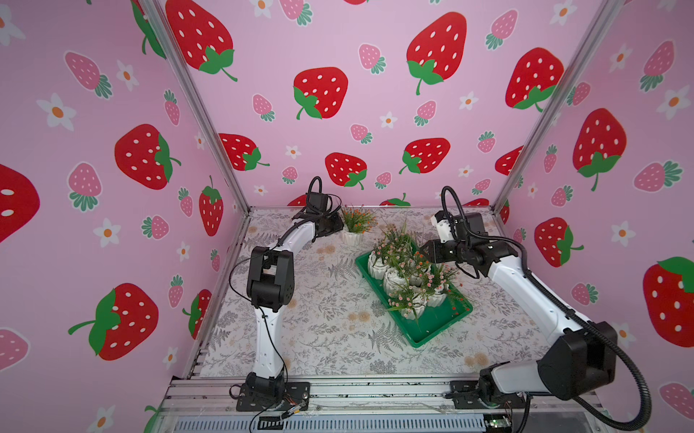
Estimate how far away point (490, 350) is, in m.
0.836
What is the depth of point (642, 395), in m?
0.349
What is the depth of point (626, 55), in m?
0.668
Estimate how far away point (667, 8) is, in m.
0.582
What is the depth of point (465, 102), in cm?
90.6
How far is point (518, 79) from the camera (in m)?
0.850
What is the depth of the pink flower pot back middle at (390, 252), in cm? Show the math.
Endpoints: (375, 277), (406, 226)
Physical span ~ 22.3 cm
Span in the image = sqrt((406 - 375)**2 + (277 - 226)**2) = 60 px
Focal length ~ 260 px
Depth = focal length * physical span / span in the image = 260 * 22.3 / 60 = 96.6 cm
